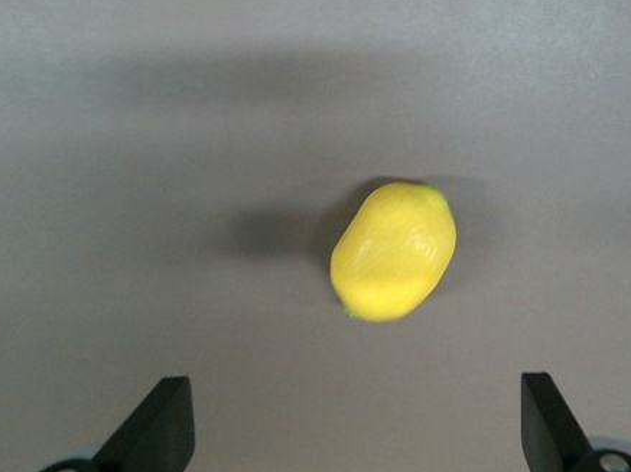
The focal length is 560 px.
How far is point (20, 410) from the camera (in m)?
0.377
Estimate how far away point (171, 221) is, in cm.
34.5
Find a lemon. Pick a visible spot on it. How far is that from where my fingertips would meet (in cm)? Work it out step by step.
Where the fingertips would meet: at (358, 381), depth ≈ 16.4 cm
Lemon: at (393, 254), depth ≈ 29.0 cm
Forward = object depth - fingertip depth = 29.0 - 16.4 = 12.6 cm
Right of the fingertips ≈ 1.0 cm
Down from the fingertips ≈ -2.0 cm
Straight-line distance = sqrt(forward^2 + right^2 + down^2) = sqrt(12.6^2 + 1.0^2 + (-2.0)^2) = 12.8 cm
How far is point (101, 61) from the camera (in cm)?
32.4
